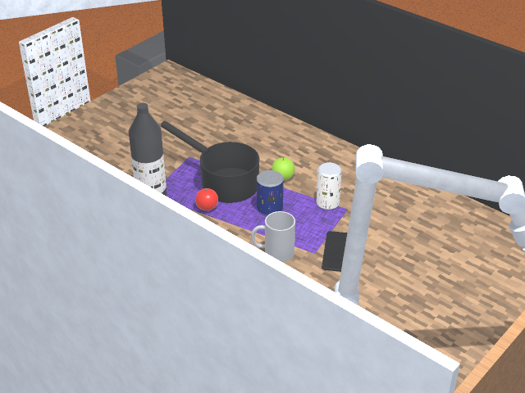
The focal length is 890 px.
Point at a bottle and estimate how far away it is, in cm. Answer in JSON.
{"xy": [147, 150], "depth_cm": 240.4}
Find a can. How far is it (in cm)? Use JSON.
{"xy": [328, 186], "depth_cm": 246.0}
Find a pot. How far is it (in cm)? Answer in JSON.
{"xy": [225, 164], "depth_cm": 265.6}
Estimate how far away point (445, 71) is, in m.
2.401
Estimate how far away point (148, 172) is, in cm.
244.9
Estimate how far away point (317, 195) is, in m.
2.506
